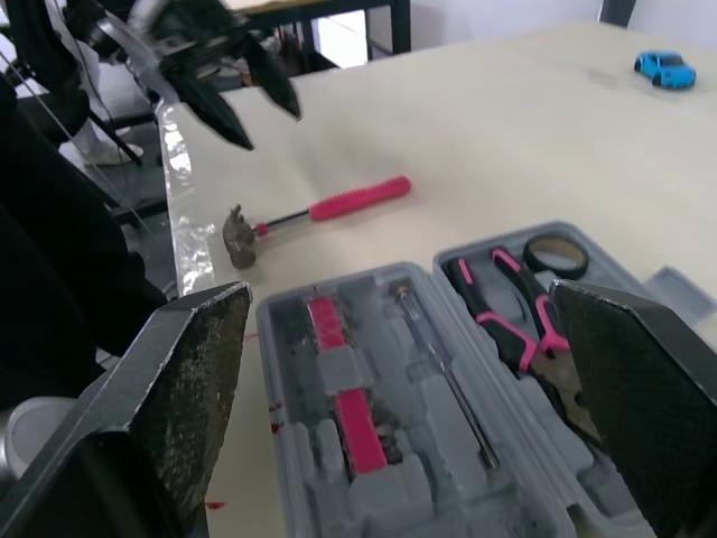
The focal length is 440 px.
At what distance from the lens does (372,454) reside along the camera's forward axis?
221mm

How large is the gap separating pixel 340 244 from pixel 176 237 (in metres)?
0.158

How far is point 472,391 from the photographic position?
244mm

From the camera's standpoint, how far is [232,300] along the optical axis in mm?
84

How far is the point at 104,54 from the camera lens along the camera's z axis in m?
0.302

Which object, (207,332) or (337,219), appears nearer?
(207,332)

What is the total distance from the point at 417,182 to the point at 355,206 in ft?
0.257

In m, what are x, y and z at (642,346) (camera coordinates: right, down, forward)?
(0.046, 0.012, 0.070)

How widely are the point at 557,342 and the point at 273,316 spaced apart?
17.9 cm

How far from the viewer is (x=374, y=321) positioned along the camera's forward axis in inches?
11.62

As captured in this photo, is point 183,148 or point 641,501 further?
point 183,148

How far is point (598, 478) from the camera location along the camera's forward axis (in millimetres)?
207

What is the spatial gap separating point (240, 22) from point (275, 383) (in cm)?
26.2

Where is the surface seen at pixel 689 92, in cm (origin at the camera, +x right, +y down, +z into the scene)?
(42.5, -22.6, 55.5)

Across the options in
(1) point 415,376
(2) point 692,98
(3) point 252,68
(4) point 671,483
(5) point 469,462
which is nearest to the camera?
(4) point 671,483

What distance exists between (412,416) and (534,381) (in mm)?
71

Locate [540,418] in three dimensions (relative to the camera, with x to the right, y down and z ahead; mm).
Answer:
(97, 79, 231)

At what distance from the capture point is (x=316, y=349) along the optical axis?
27.7cm

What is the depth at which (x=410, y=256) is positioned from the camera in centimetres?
35.9

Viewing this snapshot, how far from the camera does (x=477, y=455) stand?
0.218 metres

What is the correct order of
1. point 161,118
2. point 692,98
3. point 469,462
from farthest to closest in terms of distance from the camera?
point 161,118
point 692,98
point 469,462

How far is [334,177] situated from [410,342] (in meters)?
0.241
